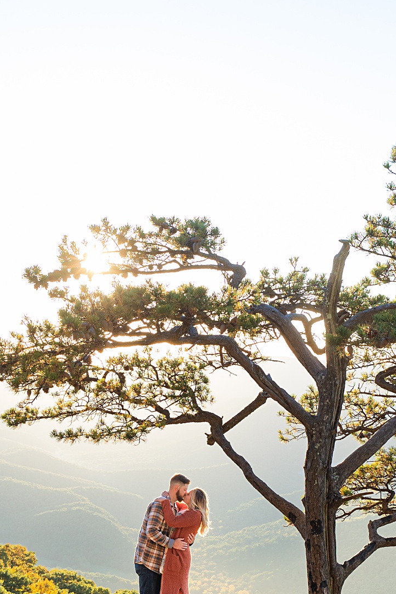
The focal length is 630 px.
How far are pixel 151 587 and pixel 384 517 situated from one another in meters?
3.95

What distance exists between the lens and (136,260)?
9041mm

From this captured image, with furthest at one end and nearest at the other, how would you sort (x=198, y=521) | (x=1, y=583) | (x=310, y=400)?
(x=1, y=583)
(x=310, y=400)
(x=198, y=521)

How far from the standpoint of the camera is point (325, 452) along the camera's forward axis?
8451 millimetres

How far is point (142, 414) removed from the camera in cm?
938

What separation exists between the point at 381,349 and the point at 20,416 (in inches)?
191

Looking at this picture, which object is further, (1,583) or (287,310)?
(1,583)

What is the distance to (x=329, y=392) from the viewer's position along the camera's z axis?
8616 mm

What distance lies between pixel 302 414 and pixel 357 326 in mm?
1568

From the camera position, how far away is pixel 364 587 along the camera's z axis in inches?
2589

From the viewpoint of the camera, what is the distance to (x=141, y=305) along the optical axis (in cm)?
786

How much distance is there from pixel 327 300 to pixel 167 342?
7.56 ft

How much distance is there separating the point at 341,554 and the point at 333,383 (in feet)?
240

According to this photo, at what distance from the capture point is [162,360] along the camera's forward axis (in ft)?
31.0

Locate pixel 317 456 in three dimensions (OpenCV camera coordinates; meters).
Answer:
(1.63, 2.18, 8.42)

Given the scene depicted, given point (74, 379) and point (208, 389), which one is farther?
point (208, 389)

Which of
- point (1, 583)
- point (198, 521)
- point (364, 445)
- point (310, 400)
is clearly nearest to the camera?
point (198, 521)

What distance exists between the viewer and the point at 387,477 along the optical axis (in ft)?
32.5

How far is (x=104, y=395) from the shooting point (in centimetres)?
903

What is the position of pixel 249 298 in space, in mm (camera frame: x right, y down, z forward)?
(660, 27, 7960)

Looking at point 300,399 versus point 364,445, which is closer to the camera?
point 364,445

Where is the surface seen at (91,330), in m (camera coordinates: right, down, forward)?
(-1.29, 0.41, 7.66)

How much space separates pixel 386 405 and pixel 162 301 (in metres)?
4.53
